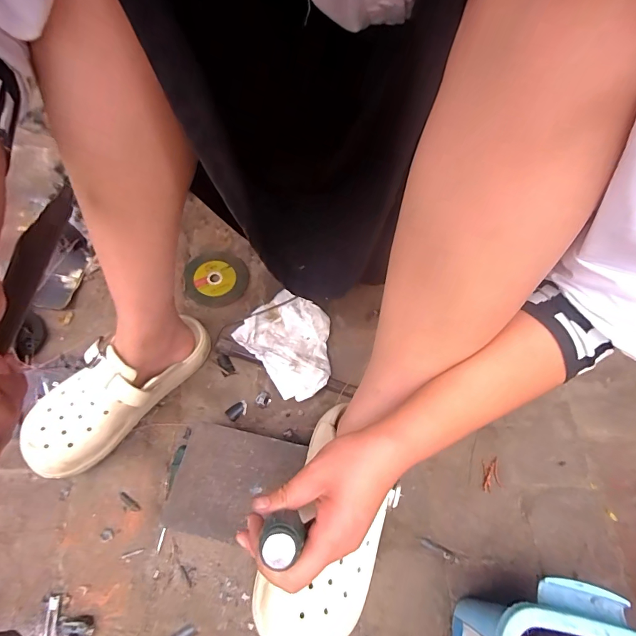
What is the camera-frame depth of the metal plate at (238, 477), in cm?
43.9
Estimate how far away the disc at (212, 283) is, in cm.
61.8
